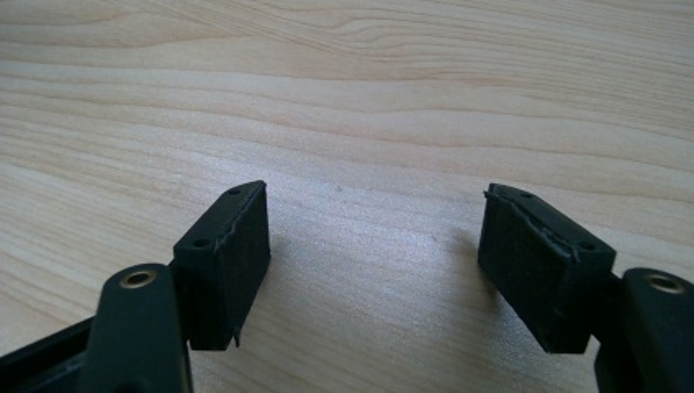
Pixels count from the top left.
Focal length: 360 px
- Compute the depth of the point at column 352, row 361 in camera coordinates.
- around 9.6 centimeters
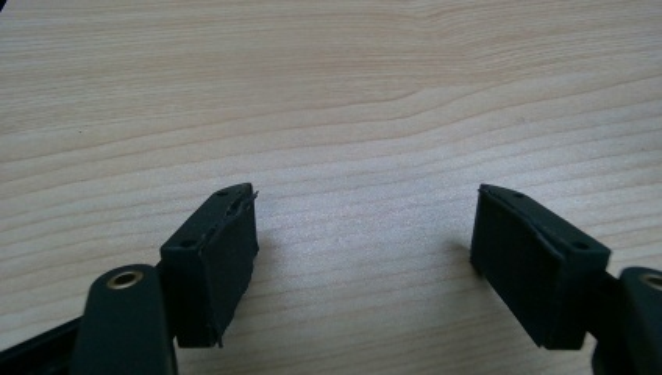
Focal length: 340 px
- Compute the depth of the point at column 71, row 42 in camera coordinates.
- around 18.6 centimeters
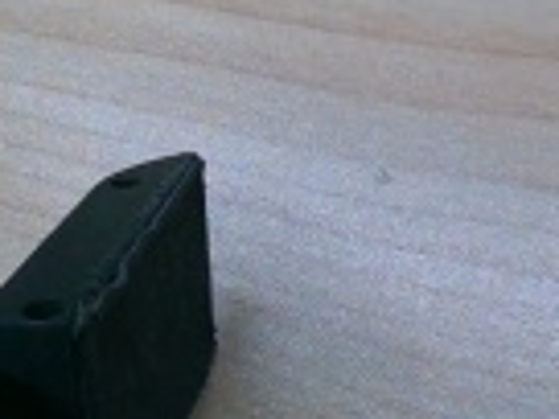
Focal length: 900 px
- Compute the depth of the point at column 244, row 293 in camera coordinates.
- around 11.5 centimeters
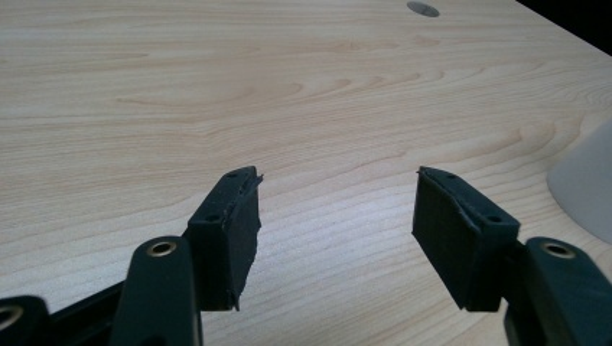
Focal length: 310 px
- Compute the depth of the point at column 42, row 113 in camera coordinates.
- around 20.6 centimeters
